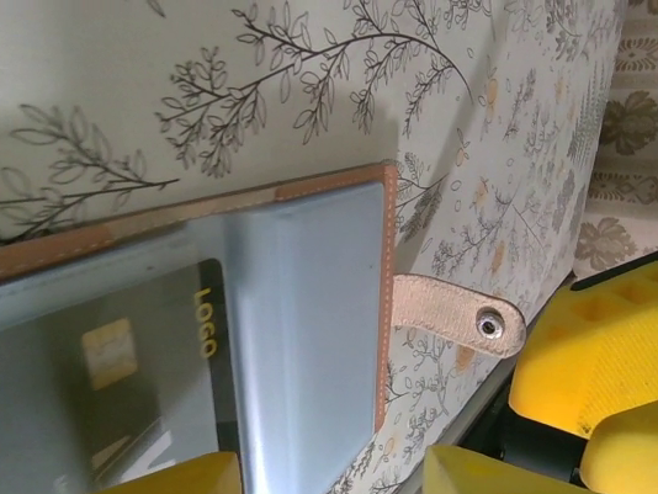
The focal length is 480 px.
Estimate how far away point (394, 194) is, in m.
0.160
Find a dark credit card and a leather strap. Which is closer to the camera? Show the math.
Dark credit card: pixel (159, 370), depth ≈ 9.1 cm
Leather strap: pixel (456, 318), depth ≈ 17.4 cm
Comparison: 9.1 < 17.4
Closer to the camera: dark credit card
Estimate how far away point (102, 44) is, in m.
0.079
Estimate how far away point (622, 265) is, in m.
0.137
